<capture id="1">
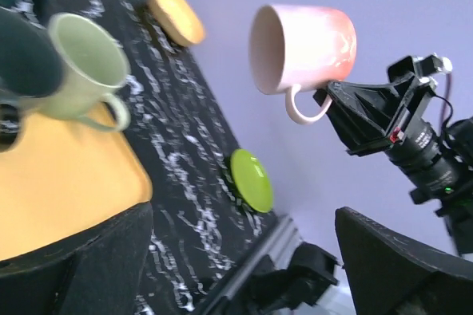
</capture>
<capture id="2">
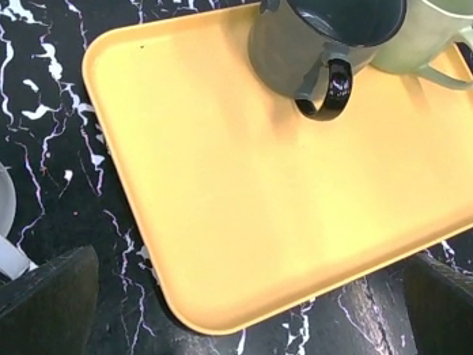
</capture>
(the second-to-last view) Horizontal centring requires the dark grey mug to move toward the right.
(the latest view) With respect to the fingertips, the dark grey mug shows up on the right side of the frame.
